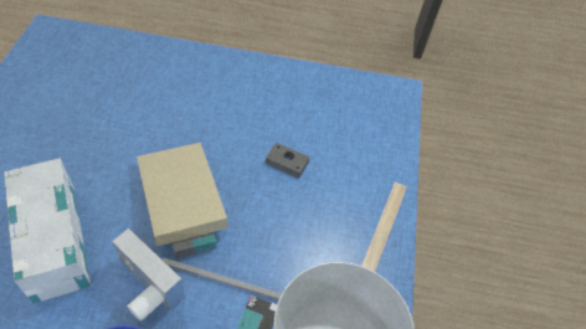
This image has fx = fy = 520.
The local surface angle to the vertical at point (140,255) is 90°.
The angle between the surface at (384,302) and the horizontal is 80°.
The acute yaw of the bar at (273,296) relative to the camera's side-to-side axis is 15°.
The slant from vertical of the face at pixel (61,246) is 90°.
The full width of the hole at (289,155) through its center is 2.3 centimetres.
